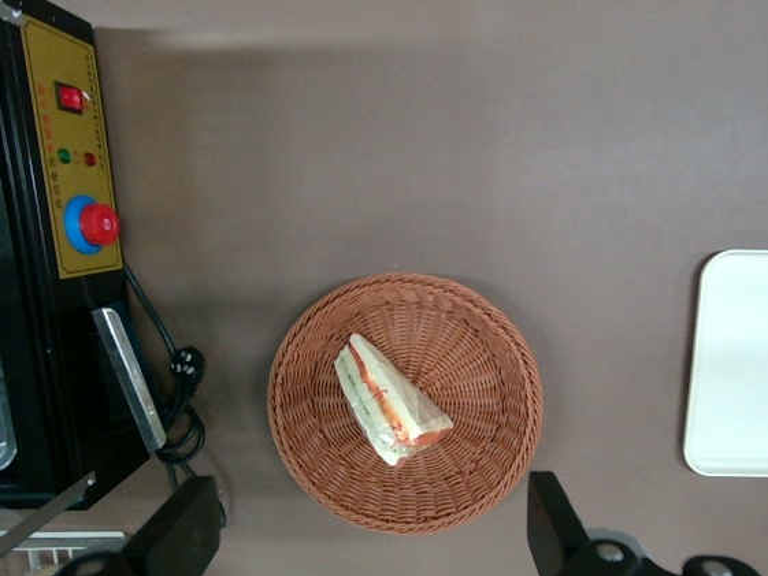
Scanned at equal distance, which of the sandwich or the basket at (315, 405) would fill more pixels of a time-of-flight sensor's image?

the basket

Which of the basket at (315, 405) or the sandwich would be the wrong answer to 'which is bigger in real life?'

the sandwich

